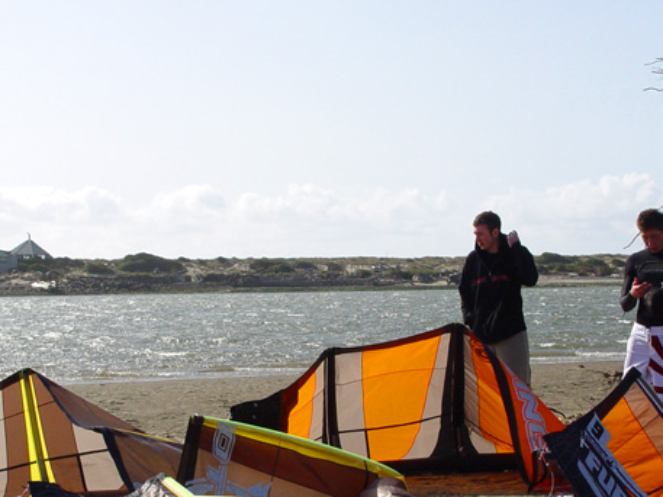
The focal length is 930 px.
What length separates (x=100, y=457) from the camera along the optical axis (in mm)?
5911

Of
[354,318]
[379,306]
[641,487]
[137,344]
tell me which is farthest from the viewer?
[379,306]

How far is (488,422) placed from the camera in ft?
20.9

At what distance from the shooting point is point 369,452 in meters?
6.53

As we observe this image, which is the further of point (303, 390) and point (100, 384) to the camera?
point (100, 384)

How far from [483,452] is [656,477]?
1.81 meters

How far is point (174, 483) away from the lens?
473cm

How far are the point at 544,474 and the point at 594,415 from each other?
1.07 metres

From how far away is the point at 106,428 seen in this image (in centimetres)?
554

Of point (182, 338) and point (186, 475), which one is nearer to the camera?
point (186, 475)

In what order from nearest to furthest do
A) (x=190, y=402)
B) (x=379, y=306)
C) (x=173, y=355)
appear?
(x=190, y=402) < (x=173, y=355) < (x=379, y=306)

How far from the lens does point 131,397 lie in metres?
14.1

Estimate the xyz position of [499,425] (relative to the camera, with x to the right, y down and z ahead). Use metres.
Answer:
(1.16, 1.22, 6.32)

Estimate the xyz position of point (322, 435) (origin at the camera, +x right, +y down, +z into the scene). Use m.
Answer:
(-0.06, 1.33, 6.57)

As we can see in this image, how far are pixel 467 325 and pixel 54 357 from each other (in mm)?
21991

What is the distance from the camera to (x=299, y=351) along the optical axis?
26.2 m

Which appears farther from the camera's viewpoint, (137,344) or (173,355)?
(137,344)

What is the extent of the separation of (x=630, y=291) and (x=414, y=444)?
186cm

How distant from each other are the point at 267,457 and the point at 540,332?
2704 cm

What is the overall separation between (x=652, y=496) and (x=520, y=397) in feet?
5.09

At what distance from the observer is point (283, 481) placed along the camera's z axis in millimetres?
5163

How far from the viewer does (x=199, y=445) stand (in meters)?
5.15

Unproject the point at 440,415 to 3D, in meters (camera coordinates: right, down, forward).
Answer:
(0.77, 1.18, 6.48)
